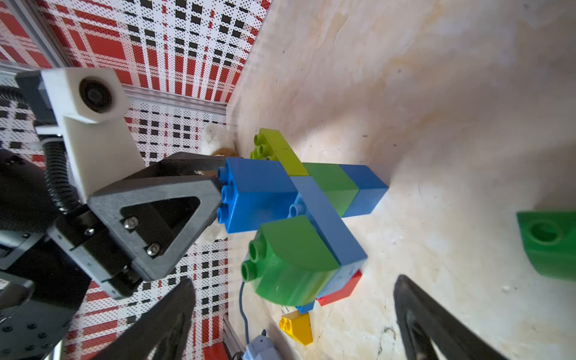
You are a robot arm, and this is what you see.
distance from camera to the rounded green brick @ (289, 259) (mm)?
about 86 mm
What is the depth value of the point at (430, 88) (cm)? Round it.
about 15 cm
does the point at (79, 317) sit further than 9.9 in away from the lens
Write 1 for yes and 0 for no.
1
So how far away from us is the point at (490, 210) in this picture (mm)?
about 120 mm
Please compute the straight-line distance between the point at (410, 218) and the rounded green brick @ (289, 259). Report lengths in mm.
about 122 mm
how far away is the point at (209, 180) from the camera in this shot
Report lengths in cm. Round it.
about 12 cm
